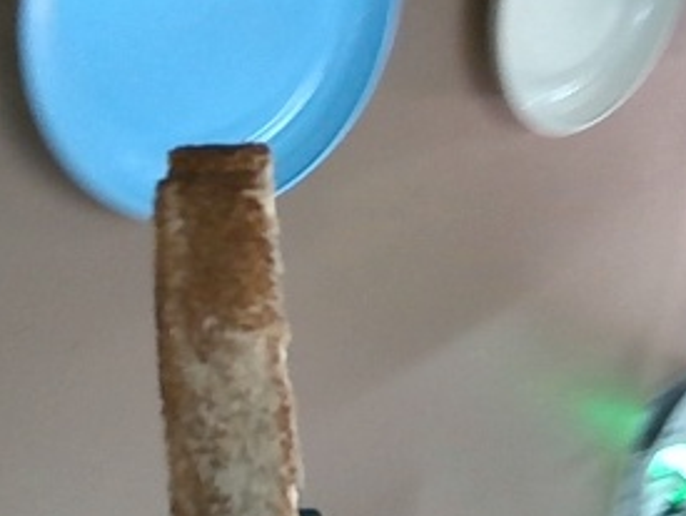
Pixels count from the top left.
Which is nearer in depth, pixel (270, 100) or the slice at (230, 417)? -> the slice at (230, 417)
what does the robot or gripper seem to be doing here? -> it seems to be moving a piece of toast, maybe to put it on a plate.
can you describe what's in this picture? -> a piece of browned toast, seen edge-on, is held up in the middle of a view looking down at a plain brownish-pink surface. a blue plate sits at the top left and a white dish is partly visible at the top right. at the lower right edge there's a dark, shiny object with a green glow.
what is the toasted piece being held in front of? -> the blue plate
